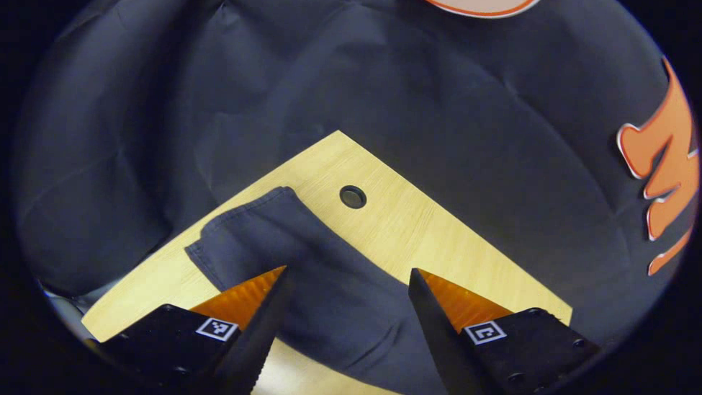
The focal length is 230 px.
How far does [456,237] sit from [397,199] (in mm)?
165

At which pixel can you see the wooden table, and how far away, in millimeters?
(441, 254), 414 millimeters

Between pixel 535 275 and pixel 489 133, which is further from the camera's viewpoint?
pixel 535 275

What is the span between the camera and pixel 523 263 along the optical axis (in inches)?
18.39

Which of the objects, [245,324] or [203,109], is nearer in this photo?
[245,324]

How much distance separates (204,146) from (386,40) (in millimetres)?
542

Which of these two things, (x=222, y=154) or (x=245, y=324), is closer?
(x=245, y=324)

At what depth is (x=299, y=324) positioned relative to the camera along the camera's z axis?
0.251m

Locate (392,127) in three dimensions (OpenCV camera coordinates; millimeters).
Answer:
(84, -159, 436)

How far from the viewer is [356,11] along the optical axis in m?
0.280

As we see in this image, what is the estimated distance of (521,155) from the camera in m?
0.317

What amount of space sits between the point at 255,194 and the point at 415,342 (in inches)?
14.42

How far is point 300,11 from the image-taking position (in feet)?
0.985

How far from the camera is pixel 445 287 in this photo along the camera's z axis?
122mm

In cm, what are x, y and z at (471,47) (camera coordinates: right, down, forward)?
(18.6, -25.2, 24.3)

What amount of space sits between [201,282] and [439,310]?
0.936ft

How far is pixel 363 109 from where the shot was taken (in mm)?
440

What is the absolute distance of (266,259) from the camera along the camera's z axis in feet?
0.953
